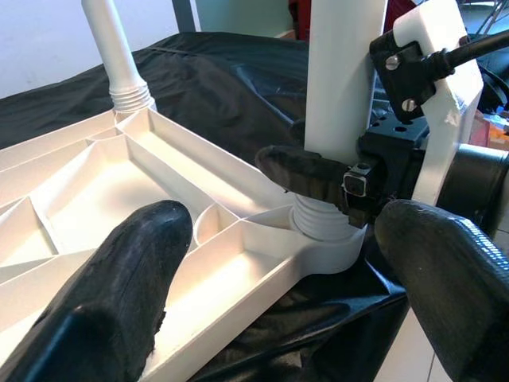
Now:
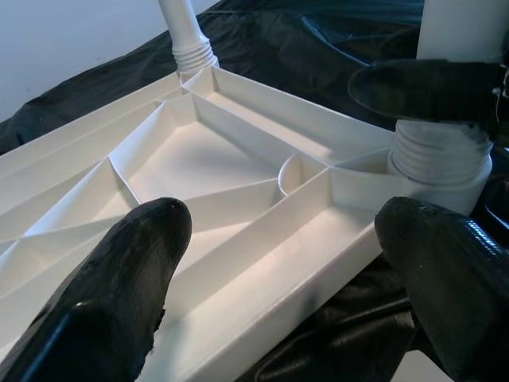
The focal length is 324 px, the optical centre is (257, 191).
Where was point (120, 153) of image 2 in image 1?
[42, 192]
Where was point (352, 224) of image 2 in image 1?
[257, 272]
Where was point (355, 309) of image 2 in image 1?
[253, 350]
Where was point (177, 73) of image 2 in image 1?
[113, 111]
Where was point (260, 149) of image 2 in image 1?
[183, 196]
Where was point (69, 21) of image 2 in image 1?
out of view
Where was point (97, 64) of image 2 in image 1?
[28, 87]
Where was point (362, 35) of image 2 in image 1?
[288, 91]
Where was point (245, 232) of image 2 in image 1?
hidden
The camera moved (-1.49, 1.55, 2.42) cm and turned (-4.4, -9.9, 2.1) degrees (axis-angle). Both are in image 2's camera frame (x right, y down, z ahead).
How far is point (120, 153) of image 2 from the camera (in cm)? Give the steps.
Match in image 1: (42, 192)
Lens distortion: small
With the camera's turn undone = (42, 192) rotated by (4.4, 9.9, -2.1) degrees = (114, 174)
Shift in y = 174 - 153 = 21 px
Pixels from centre = 174 - 191 = -17 px
Depth = (focal length * move down - pixels from centre * move ahead) / shift = (324 * 1.55 - (-17) * 2.42) / 21 = (502.2 - (-41.14)) / 21 = 543.34 / 21 = 25.9 cm
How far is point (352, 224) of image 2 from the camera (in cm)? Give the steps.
Match in image 1: (257, 272)
Lens distortion: small
With the camera's turn undone = (257, 272) rotated by (4.4, 9.9, -2.1) degrees = (316, 246)
Shift in x = 316 - 352 = -36 px
Pixels from centre = 316 - 257 = 59 px
Depth = (focal length * move right - pixels from centre * move ahead) / shift = (324 * (-1.49) - 59 * 2.42) / (-36) = (-482.76 - 142.78) / (-36) = -625.54 / (-36) = 17.4 cm
